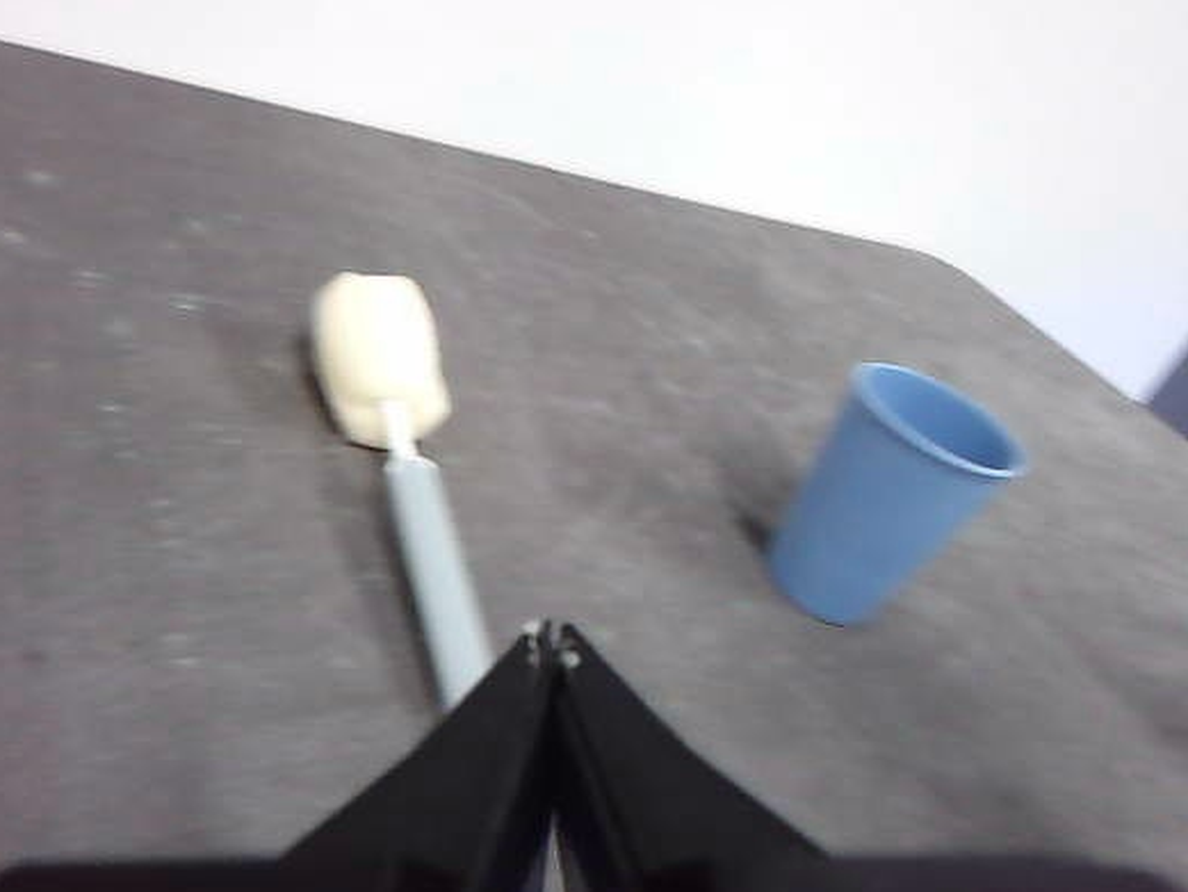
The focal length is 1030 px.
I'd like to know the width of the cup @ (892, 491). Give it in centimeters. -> 7cm.
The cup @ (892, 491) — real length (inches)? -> 5in.
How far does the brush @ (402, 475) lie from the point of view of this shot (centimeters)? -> 42cm.
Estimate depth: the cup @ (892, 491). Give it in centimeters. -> 45cm.
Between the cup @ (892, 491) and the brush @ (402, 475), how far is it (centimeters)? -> 21cm.
